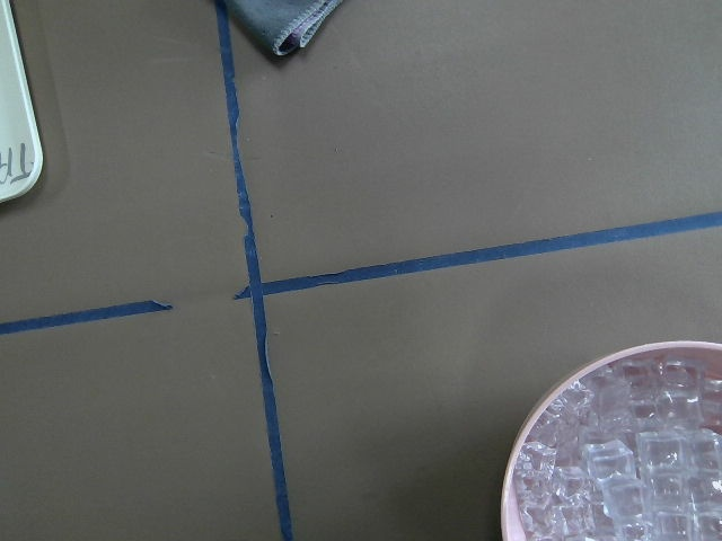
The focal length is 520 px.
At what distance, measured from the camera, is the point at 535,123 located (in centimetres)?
39.6

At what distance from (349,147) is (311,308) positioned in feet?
0.43

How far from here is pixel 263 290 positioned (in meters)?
0.42

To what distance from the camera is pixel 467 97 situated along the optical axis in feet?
1.33

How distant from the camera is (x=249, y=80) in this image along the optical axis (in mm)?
432

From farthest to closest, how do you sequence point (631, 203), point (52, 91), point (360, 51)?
1. point (52, 91)
2. point (360, 51)
3. point (631, 203)

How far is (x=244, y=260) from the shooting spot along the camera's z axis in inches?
16.85

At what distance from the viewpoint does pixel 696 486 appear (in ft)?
1.05

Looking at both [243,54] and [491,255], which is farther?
[243,54]

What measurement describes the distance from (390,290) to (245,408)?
15.3 centimetres

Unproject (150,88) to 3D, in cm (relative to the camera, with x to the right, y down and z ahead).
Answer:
(-18.1, -15.4, 44.6)

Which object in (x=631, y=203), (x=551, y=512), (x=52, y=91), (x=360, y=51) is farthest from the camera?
(x=52, y=91)

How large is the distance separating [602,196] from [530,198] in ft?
0.17

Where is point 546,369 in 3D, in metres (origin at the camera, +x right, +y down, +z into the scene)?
(0.137, 0.075, 0.389)

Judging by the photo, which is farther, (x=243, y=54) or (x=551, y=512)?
(x=243, y=54)

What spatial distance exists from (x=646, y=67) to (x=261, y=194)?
0.31 m

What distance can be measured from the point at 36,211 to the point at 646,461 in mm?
513

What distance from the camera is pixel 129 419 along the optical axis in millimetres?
438

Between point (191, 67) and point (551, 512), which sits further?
point (191, 67)

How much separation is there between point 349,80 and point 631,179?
22.9cm

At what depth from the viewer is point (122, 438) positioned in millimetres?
439

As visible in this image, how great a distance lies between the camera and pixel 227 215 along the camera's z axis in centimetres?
43.1

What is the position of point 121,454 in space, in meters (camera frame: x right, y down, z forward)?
(-0.203, 0.157, 0.439)
